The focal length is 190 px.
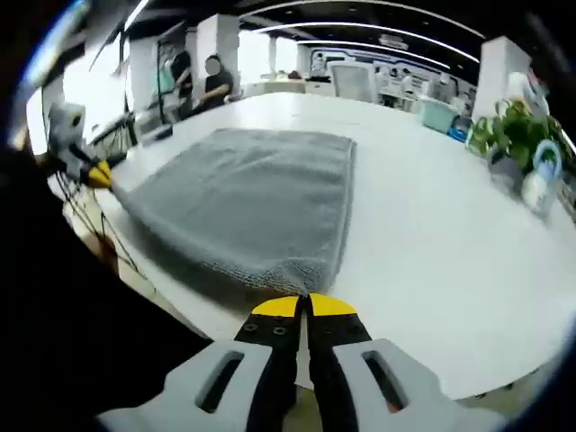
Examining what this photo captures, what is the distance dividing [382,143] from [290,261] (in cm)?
36.5

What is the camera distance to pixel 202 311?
0.12 m

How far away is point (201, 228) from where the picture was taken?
0.18 m

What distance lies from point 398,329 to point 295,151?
11.49 inches

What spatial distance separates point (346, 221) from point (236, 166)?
181mm

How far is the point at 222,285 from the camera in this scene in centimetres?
14.2

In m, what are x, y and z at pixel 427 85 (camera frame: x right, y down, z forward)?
(2.325, -2.241, 2.318)

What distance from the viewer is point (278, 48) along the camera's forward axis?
4255 millimetres

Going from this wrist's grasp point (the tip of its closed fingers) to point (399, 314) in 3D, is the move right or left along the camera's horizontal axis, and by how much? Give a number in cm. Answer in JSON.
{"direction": "right", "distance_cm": 6.8}

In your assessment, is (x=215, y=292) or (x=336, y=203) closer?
(x=215, y=292)

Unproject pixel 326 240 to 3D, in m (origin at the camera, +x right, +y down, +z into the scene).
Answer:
(0.025, 0.029, 0.171)

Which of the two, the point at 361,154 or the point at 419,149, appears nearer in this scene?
the point at 361,154

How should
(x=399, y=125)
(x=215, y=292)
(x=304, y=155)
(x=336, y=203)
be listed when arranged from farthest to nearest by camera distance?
1. (x=399, y=125)
2. (x=304, y=155)
3. (x=336, y=203)
4. (x=215, y=292)

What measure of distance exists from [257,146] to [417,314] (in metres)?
0.34

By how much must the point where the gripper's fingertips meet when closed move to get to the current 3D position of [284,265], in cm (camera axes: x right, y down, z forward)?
(-2.2, -1.2, 1.6)

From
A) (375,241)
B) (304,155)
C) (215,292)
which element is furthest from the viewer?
(304,155)

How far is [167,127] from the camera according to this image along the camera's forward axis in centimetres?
47.8

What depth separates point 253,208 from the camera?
0.20 meters

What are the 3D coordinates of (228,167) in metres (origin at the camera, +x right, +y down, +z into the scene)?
(-0.109, -0.063, 0.274)

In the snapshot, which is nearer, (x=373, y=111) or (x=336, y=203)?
(x=336, y=203)

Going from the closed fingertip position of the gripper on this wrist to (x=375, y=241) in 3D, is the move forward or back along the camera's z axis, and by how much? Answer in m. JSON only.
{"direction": "forward", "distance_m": 0.049}

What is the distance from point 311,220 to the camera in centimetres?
19.1

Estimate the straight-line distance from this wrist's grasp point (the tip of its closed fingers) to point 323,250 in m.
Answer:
0.04

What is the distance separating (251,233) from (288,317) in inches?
4.15

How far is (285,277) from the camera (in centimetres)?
12.9

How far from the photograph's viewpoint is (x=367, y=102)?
1079 mm
